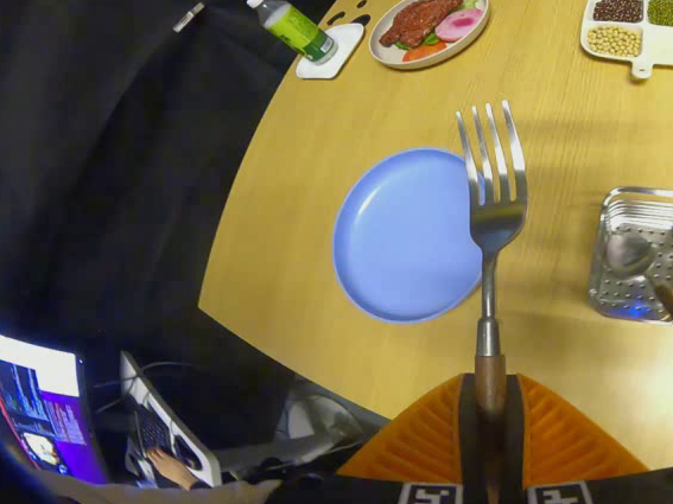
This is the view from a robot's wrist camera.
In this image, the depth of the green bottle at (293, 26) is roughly 55.7 cm.
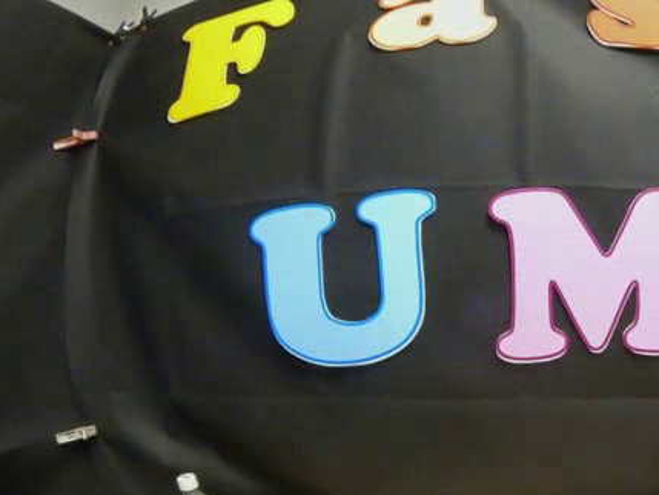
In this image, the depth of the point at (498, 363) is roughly 74.3 cm.
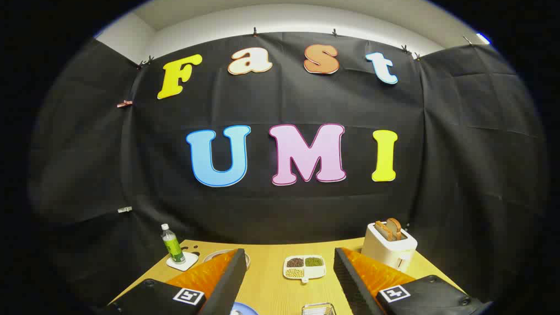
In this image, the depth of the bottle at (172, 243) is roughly 55.8 cm.
